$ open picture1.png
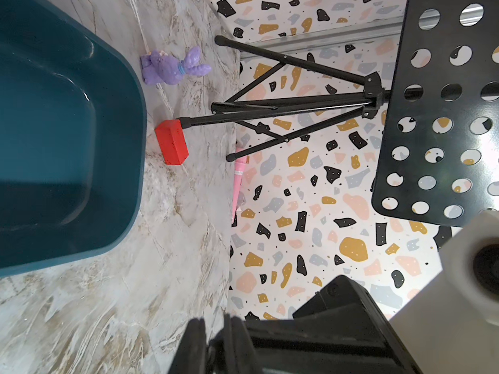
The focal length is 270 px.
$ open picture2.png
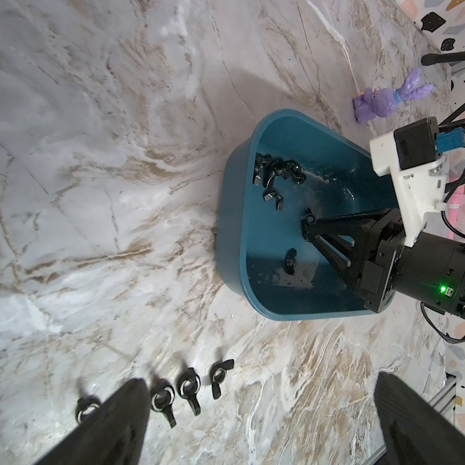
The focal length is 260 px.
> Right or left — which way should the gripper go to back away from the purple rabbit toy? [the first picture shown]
Right.
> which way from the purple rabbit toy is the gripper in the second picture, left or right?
Left.
